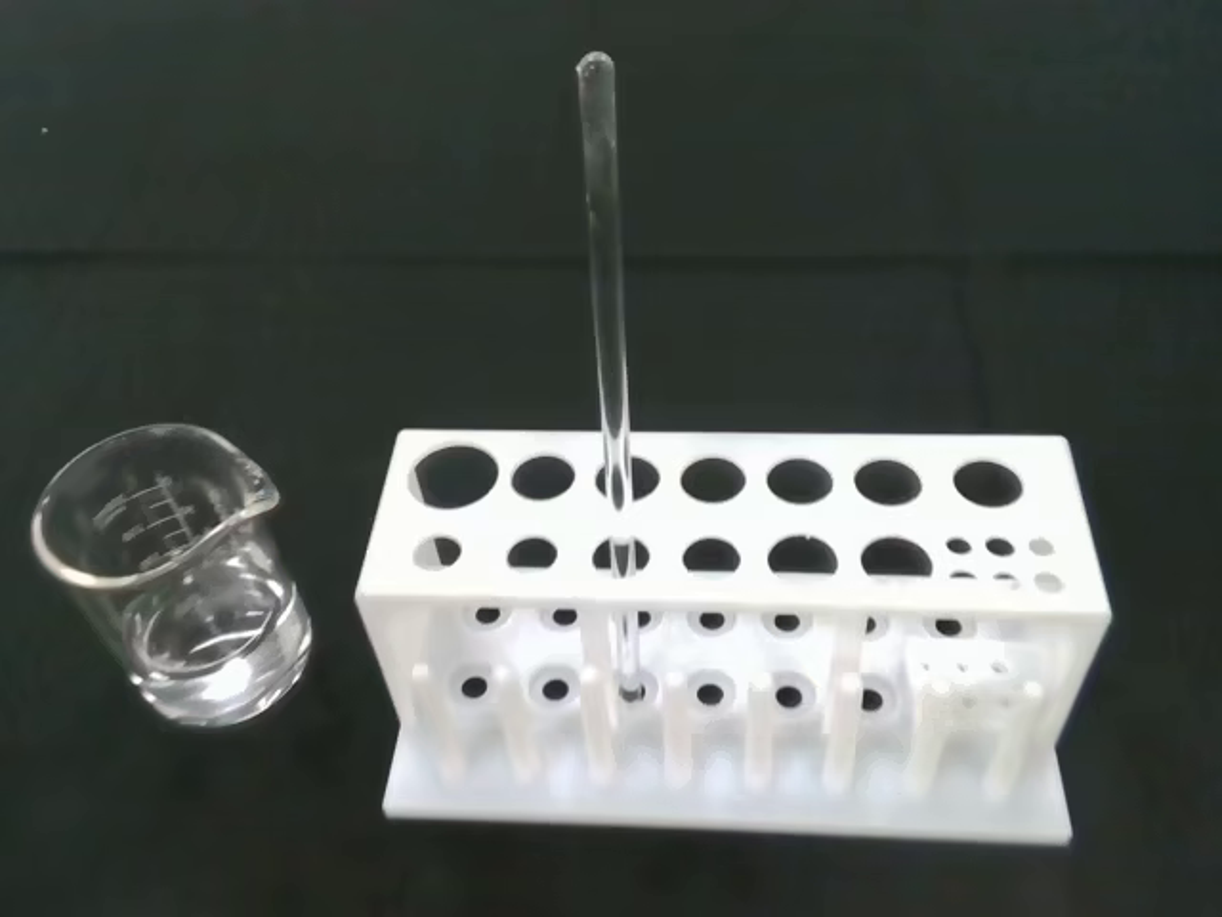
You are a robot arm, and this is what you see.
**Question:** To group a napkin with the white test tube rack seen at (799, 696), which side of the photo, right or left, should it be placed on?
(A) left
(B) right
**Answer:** B

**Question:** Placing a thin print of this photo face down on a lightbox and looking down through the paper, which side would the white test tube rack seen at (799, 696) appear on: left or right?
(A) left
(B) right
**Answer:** A

